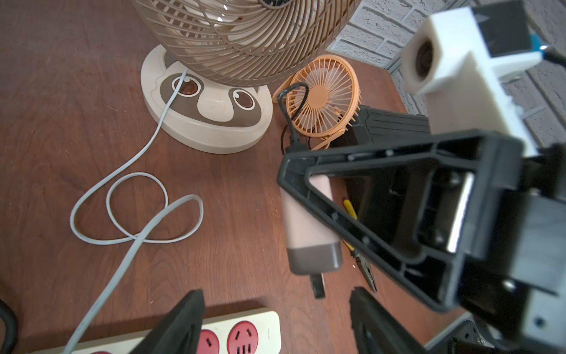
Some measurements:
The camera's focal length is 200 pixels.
the camera and the spot at (457, 339) more than 20 centimeters apart?
[a] No
[b] Yes

[b]

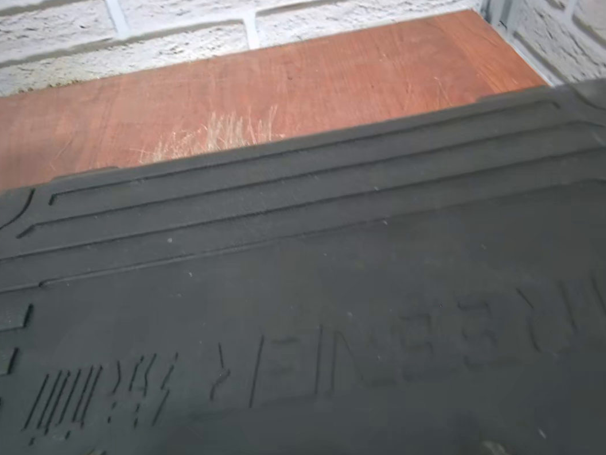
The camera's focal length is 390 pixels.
the camera and the black case at (357, 300) more than 8 centimeters apart?
[a] No
[b] Yes

[b]

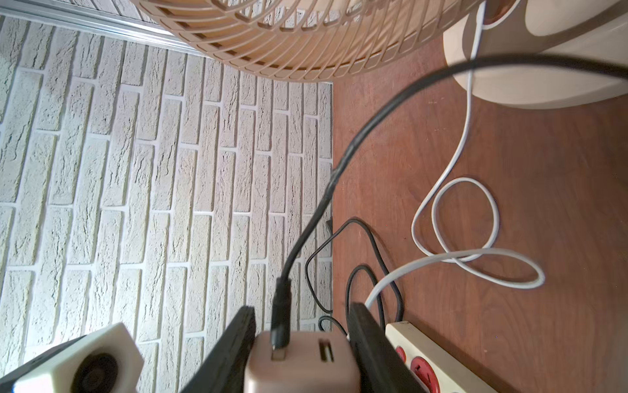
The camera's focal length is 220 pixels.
the camera and the spot at (472, 161) more than 10 centimeters apart?
[a] No
[b] Yes

[b]

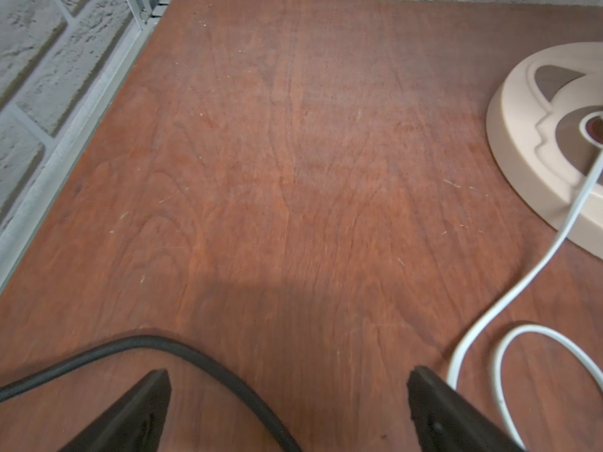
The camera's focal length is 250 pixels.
the camera and the spot at (405, 379) more than 30 centimeters apart?
[a] No
[b] Yes

[a]

